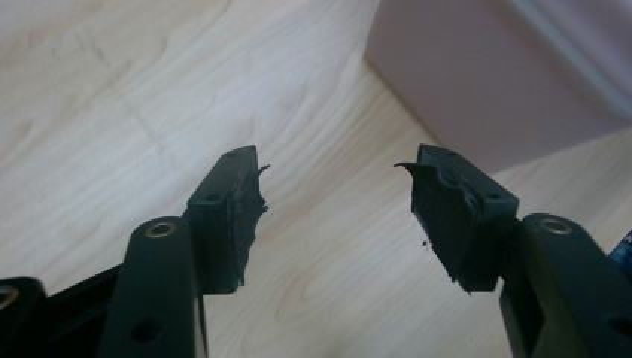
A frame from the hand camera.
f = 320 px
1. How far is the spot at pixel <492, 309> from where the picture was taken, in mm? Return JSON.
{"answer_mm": 233}
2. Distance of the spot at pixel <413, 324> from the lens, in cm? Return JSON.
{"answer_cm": 22.7}
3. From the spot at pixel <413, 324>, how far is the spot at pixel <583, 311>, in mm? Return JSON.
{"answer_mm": 194}
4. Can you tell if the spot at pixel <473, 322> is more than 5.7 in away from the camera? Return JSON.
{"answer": true}
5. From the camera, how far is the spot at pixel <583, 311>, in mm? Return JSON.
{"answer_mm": 52}
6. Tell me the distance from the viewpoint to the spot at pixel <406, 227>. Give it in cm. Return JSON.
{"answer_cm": 24.1}
